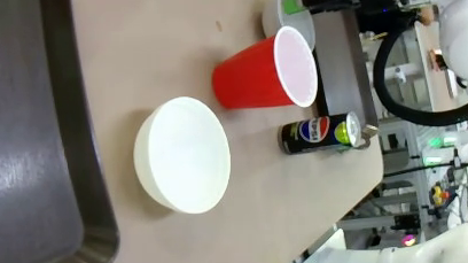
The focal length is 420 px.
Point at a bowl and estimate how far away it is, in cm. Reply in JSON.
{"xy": [180, 151], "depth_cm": 38.4}
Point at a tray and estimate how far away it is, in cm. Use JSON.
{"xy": [20, 222], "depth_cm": 27.0}
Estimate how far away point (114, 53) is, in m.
0.38
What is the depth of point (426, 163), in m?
2.44
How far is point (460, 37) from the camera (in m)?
0.50
